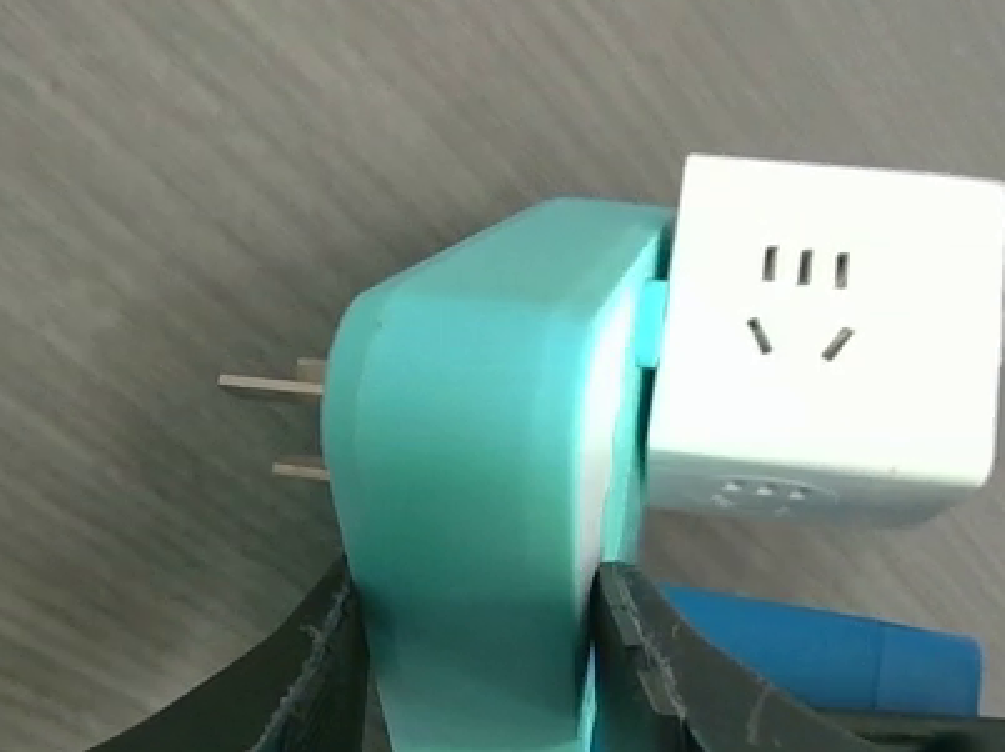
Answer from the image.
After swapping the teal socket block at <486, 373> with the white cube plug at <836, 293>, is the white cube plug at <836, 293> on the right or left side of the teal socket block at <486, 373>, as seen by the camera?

left

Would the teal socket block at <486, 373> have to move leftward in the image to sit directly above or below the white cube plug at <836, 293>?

no

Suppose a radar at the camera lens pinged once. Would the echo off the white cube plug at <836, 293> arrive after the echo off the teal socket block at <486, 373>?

yes

